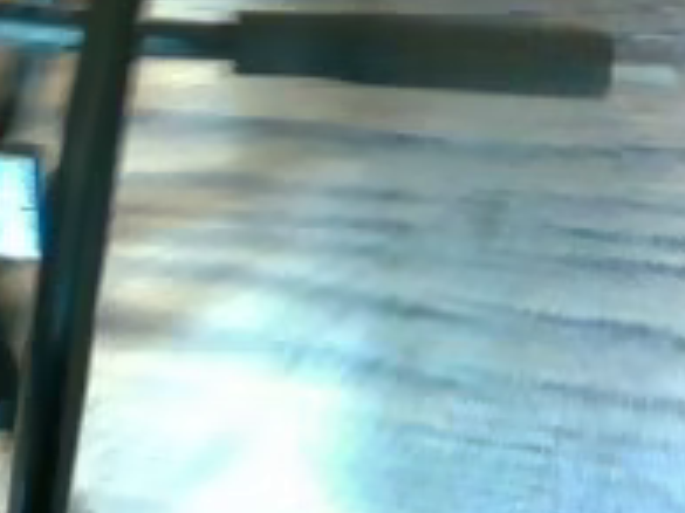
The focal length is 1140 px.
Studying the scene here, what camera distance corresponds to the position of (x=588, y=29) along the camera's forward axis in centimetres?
13.3

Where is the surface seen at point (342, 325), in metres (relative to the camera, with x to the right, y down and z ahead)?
(-0.001, 0.009, 0.154)

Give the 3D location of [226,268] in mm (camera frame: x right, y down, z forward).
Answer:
(-16, 2, 153)

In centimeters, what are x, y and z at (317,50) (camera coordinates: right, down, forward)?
(-0.3, -2.4, 13.8)

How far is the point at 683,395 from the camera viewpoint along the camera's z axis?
0.496 ft

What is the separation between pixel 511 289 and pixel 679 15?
0.037 metres

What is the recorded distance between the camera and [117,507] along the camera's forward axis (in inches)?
6.90

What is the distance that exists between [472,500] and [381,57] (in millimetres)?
63

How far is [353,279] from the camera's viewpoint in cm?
15.1

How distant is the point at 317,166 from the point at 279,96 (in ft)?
0.033

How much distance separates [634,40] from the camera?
133 millimetres

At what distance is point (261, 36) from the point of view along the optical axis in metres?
0.138

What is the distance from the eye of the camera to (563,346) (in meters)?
0.151

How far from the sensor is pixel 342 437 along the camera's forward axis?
0.162m

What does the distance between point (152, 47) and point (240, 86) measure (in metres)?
0.012

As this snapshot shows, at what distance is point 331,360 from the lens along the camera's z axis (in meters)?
0.157

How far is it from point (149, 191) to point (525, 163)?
0.046 meters
